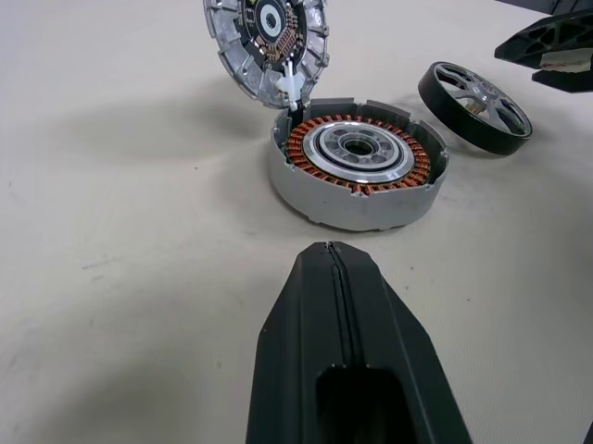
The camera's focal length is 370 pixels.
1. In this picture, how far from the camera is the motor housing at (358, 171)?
~174 millimetres
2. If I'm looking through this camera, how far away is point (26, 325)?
~126 millimetres
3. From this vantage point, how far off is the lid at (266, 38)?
~192 millimetres
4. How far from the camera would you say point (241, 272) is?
~151 millimetres
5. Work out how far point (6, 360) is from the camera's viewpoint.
~117 millimetres
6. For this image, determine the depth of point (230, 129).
~232 millimetres
